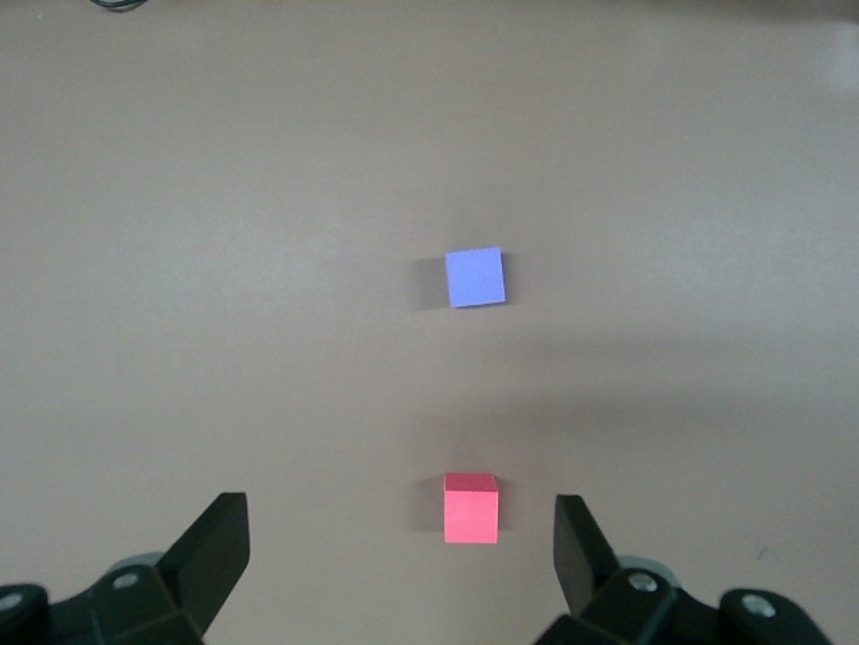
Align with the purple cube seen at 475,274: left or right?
right
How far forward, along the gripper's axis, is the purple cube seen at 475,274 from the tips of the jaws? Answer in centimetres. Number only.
42.3
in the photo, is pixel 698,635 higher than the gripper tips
no
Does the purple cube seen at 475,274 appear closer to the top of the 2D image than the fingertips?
yes
